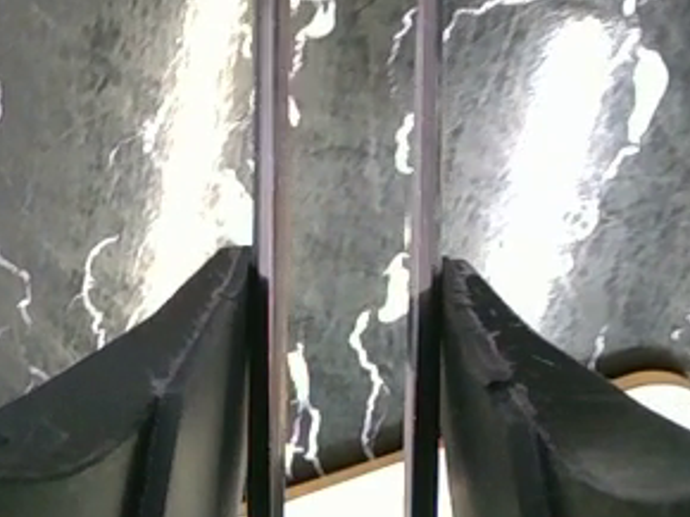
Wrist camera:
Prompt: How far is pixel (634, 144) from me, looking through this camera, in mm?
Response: Maybe 272 millimeters.

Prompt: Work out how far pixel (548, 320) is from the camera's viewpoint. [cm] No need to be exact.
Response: Depth: 30 centimeters.

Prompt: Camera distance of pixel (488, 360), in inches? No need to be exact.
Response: 4 inches.

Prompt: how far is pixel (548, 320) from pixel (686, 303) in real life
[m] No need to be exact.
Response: roughly 0.04 meters

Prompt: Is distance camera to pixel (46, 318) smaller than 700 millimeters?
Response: Yes.

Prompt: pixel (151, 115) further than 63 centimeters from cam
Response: No.

